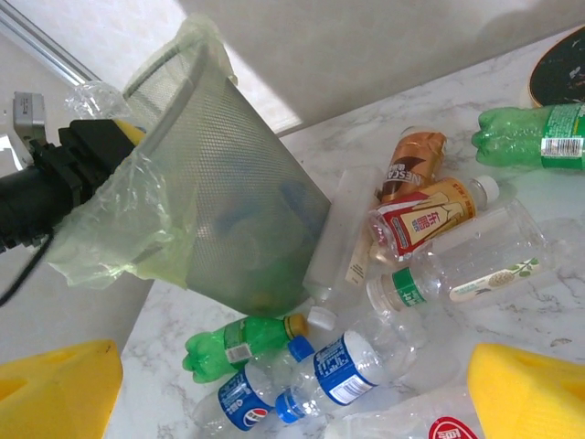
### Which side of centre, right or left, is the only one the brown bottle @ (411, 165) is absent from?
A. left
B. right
A

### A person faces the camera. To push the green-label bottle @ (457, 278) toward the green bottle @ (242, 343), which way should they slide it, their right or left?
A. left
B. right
B

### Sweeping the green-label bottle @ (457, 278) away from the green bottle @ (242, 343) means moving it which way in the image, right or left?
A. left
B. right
B

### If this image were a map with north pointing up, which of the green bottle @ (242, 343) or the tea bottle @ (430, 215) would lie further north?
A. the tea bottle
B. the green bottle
A

